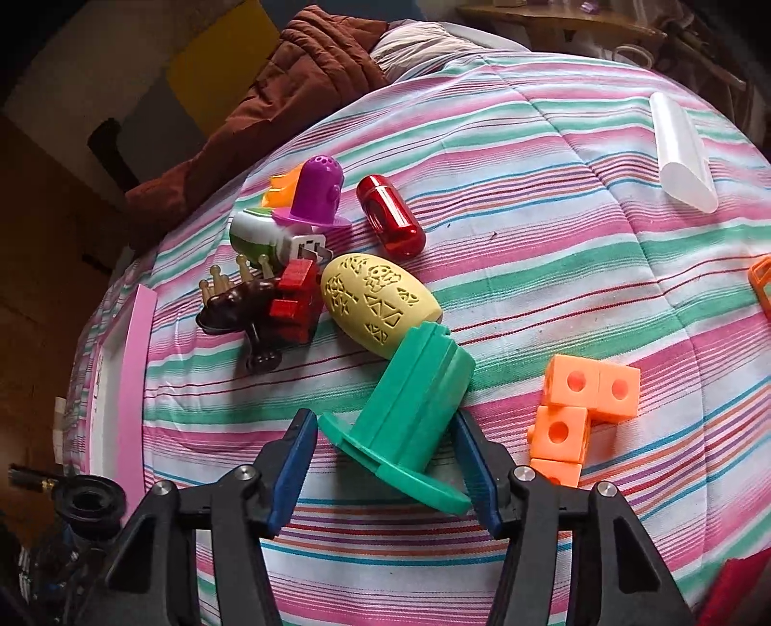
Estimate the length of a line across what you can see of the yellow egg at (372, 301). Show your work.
Actual size: about 4.1 cm
Opposite edges: (344, 330), (404, 270)
Apparent size = sqrt((404 - 344)^2 + (330 - 270)^2) = 85 px
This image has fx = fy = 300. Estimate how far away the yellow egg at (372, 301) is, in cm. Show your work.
Distance = focal length * actual size / apparent size = 300 * 4.1 / 85 = 14.5 cm
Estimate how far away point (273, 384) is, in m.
0.173
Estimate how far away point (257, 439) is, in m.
0.161
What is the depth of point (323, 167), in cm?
16.4
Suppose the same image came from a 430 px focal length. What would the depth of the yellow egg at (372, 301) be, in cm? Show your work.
Distance = focal length * actual size / apparent size = 430 * 4.1 / 85 = 20.7 cm
